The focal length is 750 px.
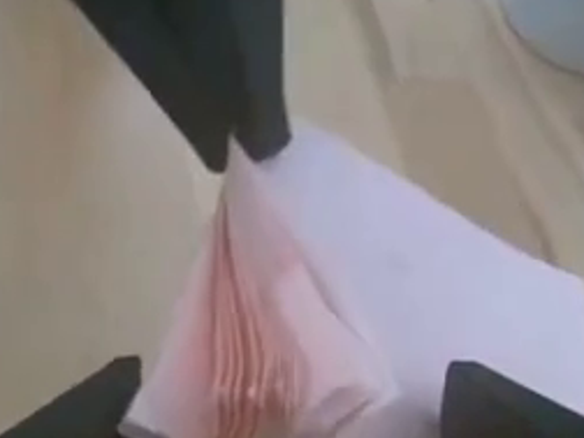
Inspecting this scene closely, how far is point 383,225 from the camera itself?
130mm

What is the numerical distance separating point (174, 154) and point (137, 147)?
0.60 inches

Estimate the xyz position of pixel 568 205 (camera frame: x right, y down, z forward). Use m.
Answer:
(0.119, -0.005, 0.340)

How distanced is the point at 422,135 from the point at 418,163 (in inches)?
0.71

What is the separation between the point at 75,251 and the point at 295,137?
159 millimetres

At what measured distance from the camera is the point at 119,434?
8.7cm

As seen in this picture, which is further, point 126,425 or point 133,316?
point 133,316

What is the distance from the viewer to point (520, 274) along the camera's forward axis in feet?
0.474

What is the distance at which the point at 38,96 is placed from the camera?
308 millimetres

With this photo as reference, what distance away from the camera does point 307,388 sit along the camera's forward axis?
93 millimetres

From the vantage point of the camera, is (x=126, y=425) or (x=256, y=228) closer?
(x=126, y=425)

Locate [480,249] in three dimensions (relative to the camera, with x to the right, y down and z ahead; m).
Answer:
(0.034, 0.006, 0.142)

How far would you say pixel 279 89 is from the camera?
0.126m

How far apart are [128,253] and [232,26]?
168 mm

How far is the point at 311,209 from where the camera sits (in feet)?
0.397

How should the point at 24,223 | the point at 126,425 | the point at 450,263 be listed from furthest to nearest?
1. the point at 24,223
2. the point at 450,263
3. the point at 126,425

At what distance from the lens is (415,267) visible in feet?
0.421

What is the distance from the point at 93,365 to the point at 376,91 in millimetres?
187

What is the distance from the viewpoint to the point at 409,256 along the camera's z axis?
0.129m

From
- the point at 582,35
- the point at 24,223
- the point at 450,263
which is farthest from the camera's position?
the point at 582,35

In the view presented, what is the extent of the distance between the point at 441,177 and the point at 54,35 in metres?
0.180

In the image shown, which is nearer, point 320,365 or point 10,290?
point 320,365

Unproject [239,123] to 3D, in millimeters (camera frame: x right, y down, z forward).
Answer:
(-9, -15, 122)
